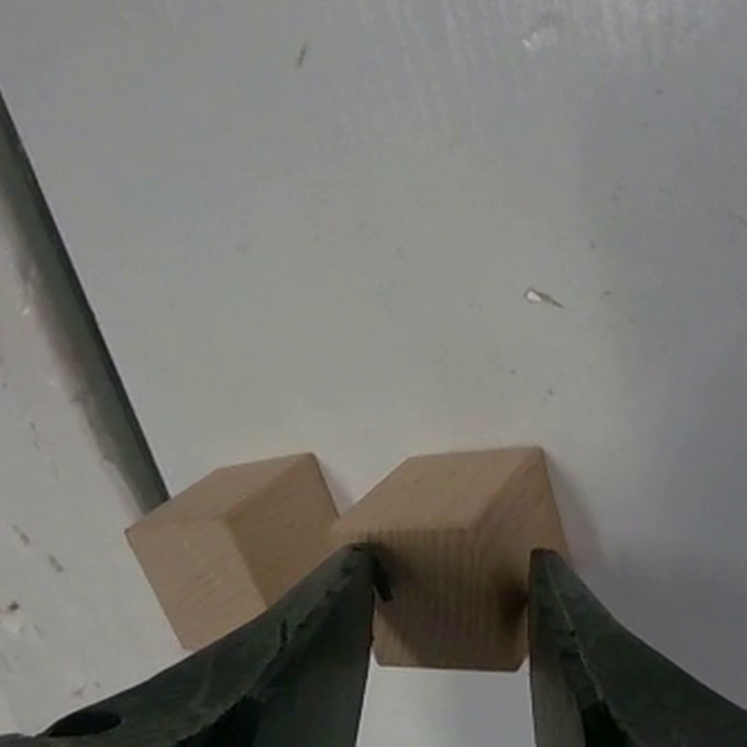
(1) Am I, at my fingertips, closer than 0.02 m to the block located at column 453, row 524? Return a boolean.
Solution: true
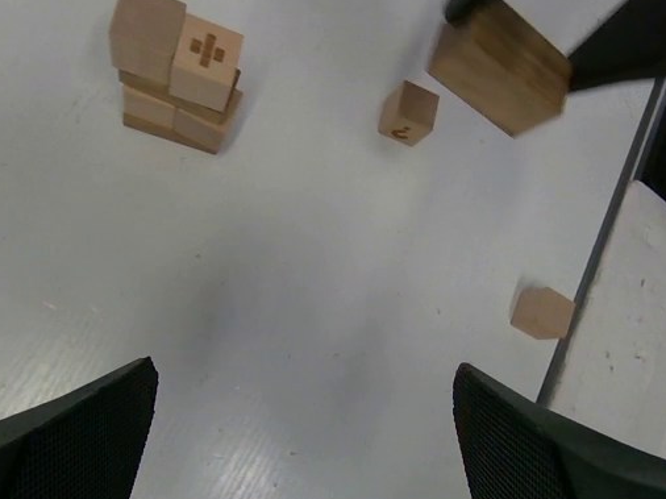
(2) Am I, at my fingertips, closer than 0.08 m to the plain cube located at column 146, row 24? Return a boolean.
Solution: false
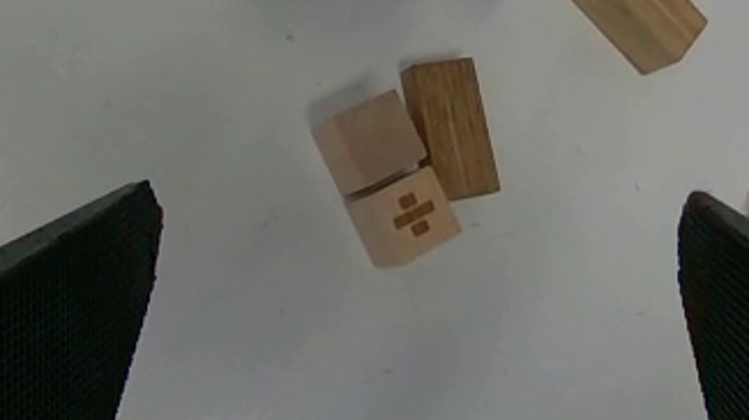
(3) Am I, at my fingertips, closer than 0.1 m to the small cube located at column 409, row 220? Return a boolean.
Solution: false
